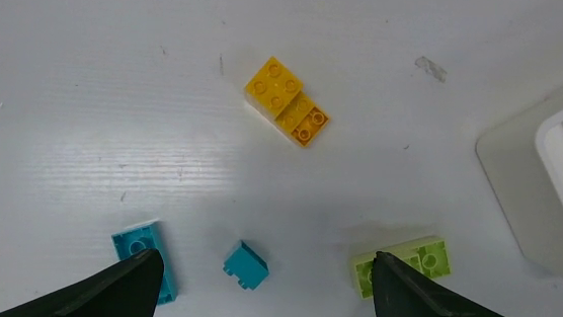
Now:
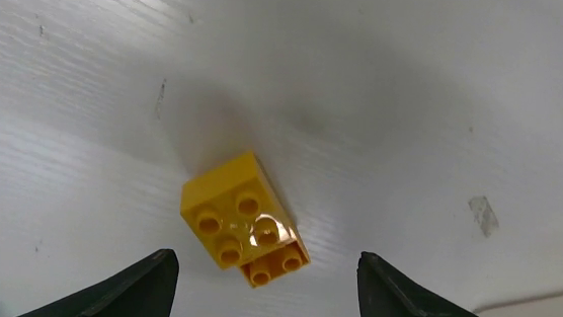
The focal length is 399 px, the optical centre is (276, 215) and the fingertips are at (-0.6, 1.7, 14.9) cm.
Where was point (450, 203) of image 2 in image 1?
[403, 67]
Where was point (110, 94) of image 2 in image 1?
[198, 70]
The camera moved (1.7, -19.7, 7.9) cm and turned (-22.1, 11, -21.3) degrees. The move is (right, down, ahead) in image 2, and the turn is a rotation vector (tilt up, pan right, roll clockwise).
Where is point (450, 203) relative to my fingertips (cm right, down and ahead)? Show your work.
In image 1: (403, 67)
Lens distortion: small
Corrected for the turn = (403, 67) rotated by (22.1, -11, 21.3) degrees = (425, -70)
Parallax in y = -70 − 203 = -273 px
Pixels from centre = -70 − 215 = -285 px
Depth = (focal length × move down − pixels from centre × move ahead) ÷ parallax = (399 × (-19.7) − (-285) × 7.9) ÷ (-273) = (-7860.3 − (-2251.5)) ÷ (-273) = -5608.8 ÷ (-273) = 20.5 cm
Right of the camera = (x − centre x) × depth ÷ focal length = (450 − 276) × 20.5 ÷ 399 = 8.9 cm
Down from the camera = (y − centre y) × depth ÷ focal length = (203 − 215) × 20.5 ÷ 399 = -0.6 cm
Offset = (right, down, depth) − fingertips = (8.9, -0.6, 20.5) − (-0.6, 1.7, 14.9) = (9.5, -2.3, 5.6) cm
If I closed now, would that point be between the fingertips? no
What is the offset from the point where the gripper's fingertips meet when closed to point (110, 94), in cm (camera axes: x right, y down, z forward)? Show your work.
In image 1: (198, 70)
Lens distortion: small
Corrected for the turn = (198, 70) rotated by (22.1, -11, 21.3) degrees = (195, -202)
Parallax in y = -202 − 94 = -296 px
Pixels from centre = -202 − 215 = -417 px
Depth = (focal length × move down − pixels from centre × move ahead) ÷ parallax = (399 × (-19.7) − (-417) × 7.9) ÷ (-296) = (-7860.3 − (-3294.3)) ÷ (-296) = -4566 ÷ (-296) = 15.4 cm
Right of the camera = (x − centre x) × depth ÷ focal length = (110 − 276) × 15.4 ÷ 399 = -6.4 cm
Down from the camera = (y − centre y) × depth ÷ focal length = (94 − 215) × 15.4 ÷ 399 = -4.7 cm
Offset = (right, down, depth) − fingertips = (-6.4, -4.7, 15.4) − (-0.6, 1.7, 14.9) = (-5.8, -6.4, 0.5) cm
If I closed now, would that point be between the fingertips? no
